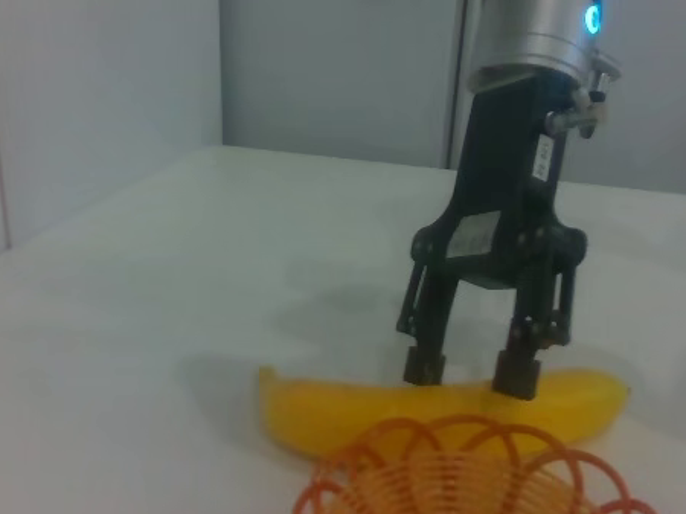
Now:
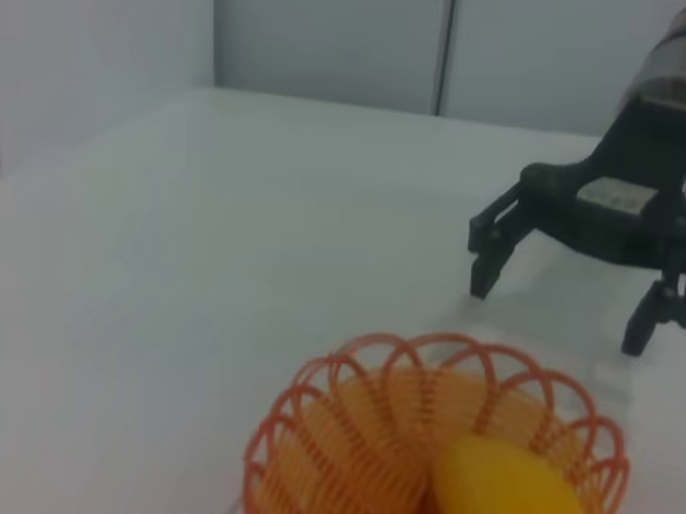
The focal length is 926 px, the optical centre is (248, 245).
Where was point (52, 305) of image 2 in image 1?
[62, 385]
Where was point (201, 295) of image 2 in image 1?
[214, 368]
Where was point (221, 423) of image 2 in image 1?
[238, 510]
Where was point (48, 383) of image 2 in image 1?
[59, 471]
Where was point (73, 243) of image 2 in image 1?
[83, 316]
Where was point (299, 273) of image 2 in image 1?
[313, 342]
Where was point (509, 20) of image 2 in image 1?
hidden
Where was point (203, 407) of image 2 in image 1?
[219, 493]
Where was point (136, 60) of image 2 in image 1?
[142, 123]
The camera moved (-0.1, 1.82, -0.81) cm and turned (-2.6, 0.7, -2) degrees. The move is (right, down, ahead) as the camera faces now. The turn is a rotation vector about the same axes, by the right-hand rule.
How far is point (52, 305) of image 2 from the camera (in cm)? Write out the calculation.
Same point in image 1: (62, 385)
Lens distortion: small
Corrected for the turn = (62, 385) rotated by (2.6, -0.7, 2) degrees = (47, 336)
Parallax in y = 336 - 305 = 31 px
Pixels from centre = 336 - 245 = 91 px
Depth = (focal length * move down - pixels from centre * move ahead) / parallax = (926 * 1.82 - 91 * (-0.81)) / 31 = (1685.32 - (-73.71)) / 31 = 1759.03 / 31 = 56.7 cm
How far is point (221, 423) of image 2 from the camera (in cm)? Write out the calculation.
Same point in image 1: (238, 510)
Lens distortion: small
Corrected for the turn = (238, 510) rotated by (2.6, -0.7, 2) degrees = (218, 464)
Parallax in y = 464 - 423 = 41 px
Pixels from centre = 464 - 245 = 219 px
Depth = (focal length * move down - pixels from centre * move ahead) / parallax = (926 * 1.82 - 219 * (-0.81)) / 41 = (1685.32 - (-177.39)) / 41 = 1862.71 / 41 = 45.4 cm
